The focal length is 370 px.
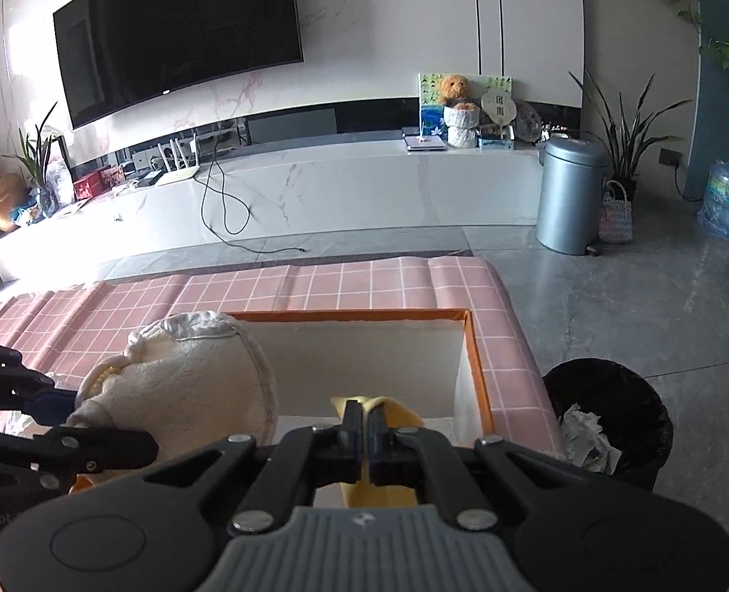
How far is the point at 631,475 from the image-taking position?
390 mm

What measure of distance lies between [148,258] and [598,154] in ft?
6.20

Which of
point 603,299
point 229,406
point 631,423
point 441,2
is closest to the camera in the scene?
point 229,406

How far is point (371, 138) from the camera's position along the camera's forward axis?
154.5 cm

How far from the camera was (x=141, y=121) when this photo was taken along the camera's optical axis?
147.2 centimetres

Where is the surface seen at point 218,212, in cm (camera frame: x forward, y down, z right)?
(148.4, -35.5, -60.5)

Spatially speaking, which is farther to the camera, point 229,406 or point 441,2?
point 441,2

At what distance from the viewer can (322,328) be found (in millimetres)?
247

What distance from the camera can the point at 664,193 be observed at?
1.55 metres

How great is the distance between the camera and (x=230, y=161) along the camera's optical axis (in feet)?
4.98

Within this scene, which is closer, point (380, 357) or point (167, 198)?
point (380, 357)

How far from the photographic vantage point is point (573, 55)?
123.1 cm

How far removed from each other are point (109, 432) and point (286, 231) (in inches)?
57.60

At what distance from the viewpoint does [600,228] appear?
1.28 metres

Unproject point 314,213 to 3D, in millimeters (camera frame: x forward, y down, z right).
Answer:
(1488, -328, -199)

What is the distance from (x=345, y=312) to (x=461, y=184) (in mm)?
1291

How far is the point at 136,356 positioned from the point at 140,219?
5.402 feet

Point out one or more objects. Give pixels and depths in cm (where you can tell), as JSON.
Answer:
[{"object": "water bottle", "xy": [726, 196]}, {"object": "box", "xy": [467, 353], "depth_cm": 22.8}, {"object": "thin yellow cloth", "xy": [393, 408]}, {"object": "black waste bin", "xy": [611, 419], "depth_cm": 53.3}, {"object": "grey metal bin", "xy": [571, 191], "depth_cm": 115.1}]
